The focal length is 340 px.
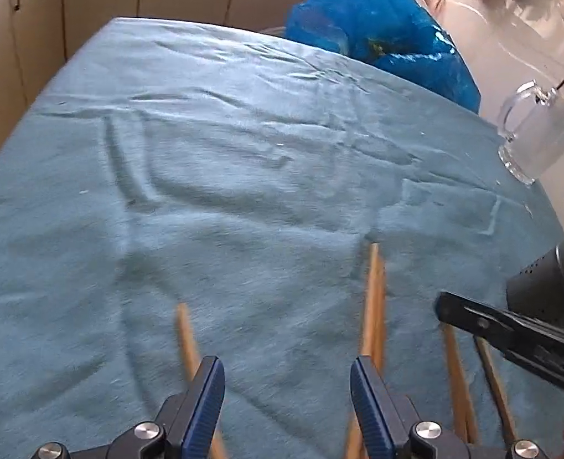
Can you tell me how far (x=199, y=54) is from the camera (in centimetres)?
34.7

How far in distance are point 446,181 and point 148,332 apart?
0.325 meters

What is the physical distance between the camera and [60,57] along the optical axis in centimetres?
116.4

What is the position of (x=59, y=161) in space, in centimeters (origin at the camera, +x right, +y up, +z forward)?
(-16.8, 5.8, 21.6)

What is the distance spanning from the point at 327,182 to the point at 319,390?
0.165m

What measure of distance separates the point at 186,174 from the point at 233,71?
166 mm

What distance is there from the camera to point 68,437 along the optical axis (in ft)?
0.405

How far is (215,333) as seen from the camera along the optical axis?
0.182m

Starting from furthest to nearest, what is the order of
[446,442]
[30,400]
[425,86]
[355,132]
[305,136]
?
[425,86] > [355,132] > [305,136] > [30,400] > [446,442]

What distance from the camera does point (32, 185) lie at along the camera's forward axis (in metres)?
0.197

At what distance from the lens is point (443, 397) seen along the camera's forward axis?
197 millimetres

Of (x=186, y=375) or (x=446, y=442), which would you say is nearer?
(x=446, y=442)

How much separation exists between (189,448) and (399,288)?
0.202m

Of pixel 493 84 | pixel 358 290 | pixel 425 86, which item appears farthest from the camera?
pixel 493 84

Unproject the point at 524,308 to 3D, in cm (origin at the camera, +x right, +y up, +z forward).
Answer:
(22.5, -6.5, 24.9)

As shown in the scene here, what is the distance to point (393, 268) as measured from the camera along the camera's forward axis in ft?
0.812

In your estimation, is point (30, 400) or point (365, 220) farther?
point (365, 220)

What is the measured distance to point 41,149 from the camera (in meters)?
0.216

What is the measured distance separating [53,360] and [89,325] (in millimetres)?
30

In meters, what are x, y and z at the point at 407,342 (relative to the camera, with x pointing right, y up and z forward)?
(0.087, -0.076, 0.214)

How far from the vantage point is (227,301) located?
19.5 centimetres

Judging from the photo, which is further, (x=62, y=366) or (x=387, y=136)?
(x=387, y=136)

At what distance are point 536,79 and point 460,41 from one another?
372 millimetres
